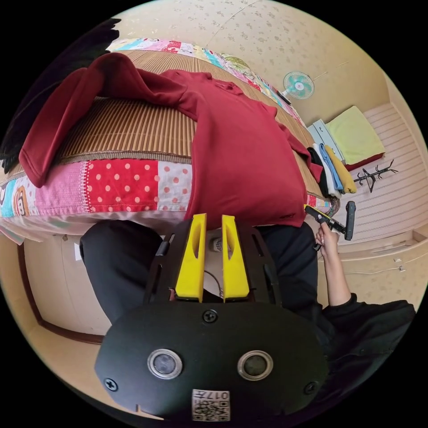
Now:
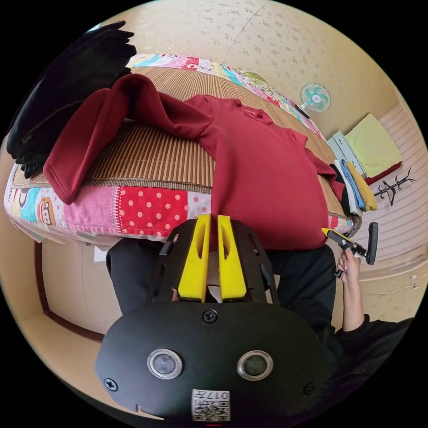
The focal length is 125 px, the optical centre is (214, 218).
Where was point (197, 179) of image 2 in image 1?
[169, 147]
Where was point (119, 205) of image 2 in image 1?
[87, 181]
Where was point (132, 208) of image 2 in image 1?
[99, 183]
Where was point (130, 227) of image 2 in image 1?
[99, 204]
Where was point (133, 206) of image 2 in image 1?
[100, 180]
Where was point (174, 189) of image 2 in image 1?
[144, 159]
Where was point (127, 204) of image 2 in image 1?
[94, 178]
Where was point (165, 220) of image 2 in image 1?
[134, 192]
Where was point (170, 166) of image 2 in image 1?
[141, 136]
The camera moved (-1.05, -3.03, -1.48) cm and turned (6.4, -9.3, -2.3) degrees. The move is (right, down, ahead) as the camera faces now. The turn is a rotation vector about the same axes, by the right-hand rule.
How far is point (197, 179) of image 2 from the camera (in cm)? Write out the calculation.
Match in image 1: (169, 147)
Lens distortion: too large to triangulate
Depth ≈ 25.5 cm
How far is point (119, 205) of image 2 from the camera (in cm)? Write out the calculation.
Match in image 1: (87, 181)
Lens distortion: too large to triangulate
Depth ≈ 19.7 cm
